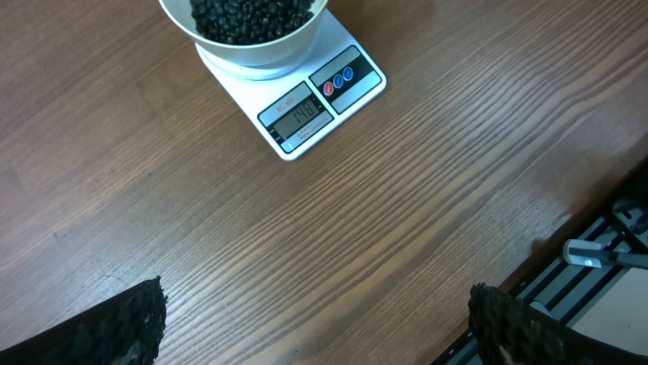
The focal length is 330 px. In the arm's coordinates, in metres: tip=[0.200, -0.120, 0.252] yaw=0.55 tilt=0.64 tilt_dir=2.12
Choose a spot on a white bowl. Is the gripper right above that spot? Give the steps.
White bowl: pixel (257, 55)
Going straight down, the gripper lands at: (322, 259)
Error right in the picture: about -0.062 m
Error up in the picture: about 0.186 m
Picture right, in the arm's axes = (cos(yaw), sin(yaw)) = (cos(0.55), sin(0.55)) = (0.853, 0.523)
Picture up, in the arm's axes = (-sin(yaw), cos(yaw)) = (-0.523, 0.853)
Move = error right * picture right + error up * picture up = -0.062 * (0.853, 0.523) + 0.186 * (-0.523, 0.853) = (-0.150, 0.126) m
New position = tip + move = (0.200, -0.120) + (-0.150, 0.126) = (0.050, 0.006) m
Length of the move = sqrt((-0.150)^2 + 0.126^2) = 0.196 m
Lined up (within 0.02 m)? 0.196 >= 0.02, so no
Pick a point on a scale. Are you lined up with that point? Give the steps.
Scale: pixel (298, 97)
Going straight down, the gripper lands at: (322, 259)
Error right in the picture: about -0.030 m
Error up in the picture: about 0.175 m
Picture right, in the arm's axes = (cos(yaw), sin(yaw)) = (cos(0.55), sin(0.55)) = (0.853, 0.523)
Picture up, in the arm's axes = (-sin(yaw), cos(yaw)) = (-0.523, 0.853)
Move = error right * picture right + error up * picture up = -0.030 * (0.853, 0.523) + 0.175 * (-0.523, 0.853) = (-0.117, 0.134) m
New position = tip + move = (0.200, -0.120) + (-0.117, 0.134) = (0.083, 0.014) m
Length of the move = sqrt((-0.117)^2 + 0.134^2) = 0.178 m
Lined up (within 0.02 m)? 0.178 >= 0.02, so no
